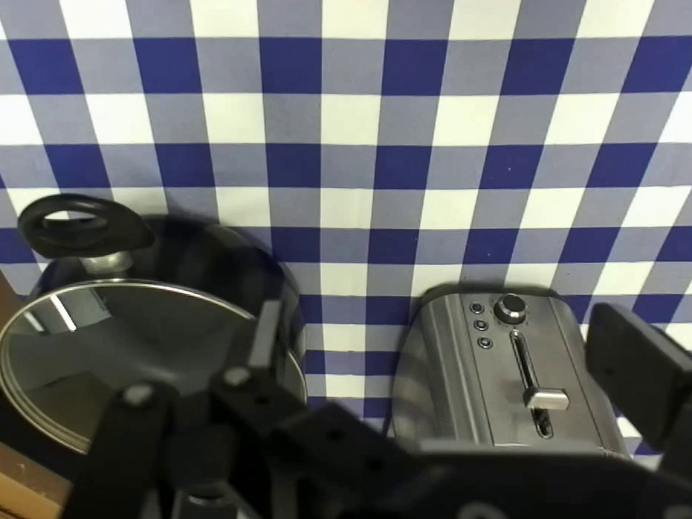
1. what is distance of the point at (614, 245) to the camera
(Unit: cm)
49.8
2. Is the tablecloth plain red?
No, it's blue and white checks.
3. How do the point at (547, 20) and the toaster at (459, 377) compare, which is closer to the camera?
point at (547, 20)
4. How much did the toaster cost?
I can't tell the toaster's price from a photo.
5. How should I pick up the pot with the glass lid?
Hold it by its side handles and keep it level so the glass lid doesn't slide off.
